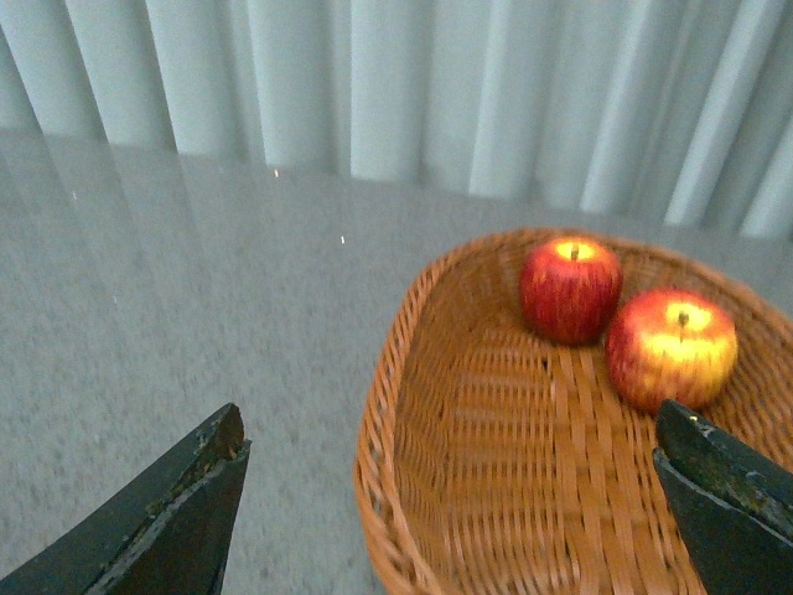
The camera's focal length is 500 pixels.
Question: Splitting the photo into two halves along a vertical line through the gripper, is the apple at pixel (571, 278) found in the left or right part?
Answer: right

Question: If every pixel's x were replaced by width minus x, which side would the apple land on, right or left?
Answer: left

